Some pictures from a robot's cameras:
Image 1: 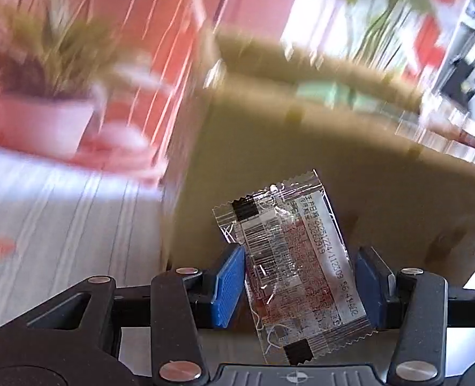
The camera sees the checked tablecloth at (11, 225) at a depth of 0.369m.
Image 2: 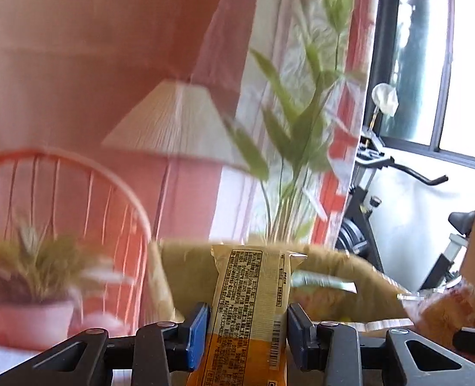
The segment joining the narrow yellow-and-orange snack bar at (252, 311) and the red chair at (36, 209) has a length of 0.408m.
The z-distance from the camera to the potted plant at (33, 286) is 0.418m.
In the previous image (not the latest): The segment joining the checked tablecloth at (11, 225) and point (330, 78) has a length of 0.380m.
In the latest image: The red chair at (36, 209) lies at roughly 0.405m from the camera.
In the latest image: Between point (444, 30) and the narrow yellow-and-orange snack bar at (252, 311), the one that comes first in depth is the narrow yellow-and-orange snack bar at (252, 311).
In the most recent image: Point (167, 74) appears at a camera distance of 0.473m.
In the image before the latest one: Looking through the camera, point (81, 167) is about 0.567m away.
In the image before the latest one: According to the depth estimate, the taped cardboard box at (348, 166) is 0.250m from the camera.
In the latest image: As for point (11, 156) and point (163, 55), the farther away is point (163, 55).
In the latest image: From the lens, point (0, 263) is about 0.381m away.
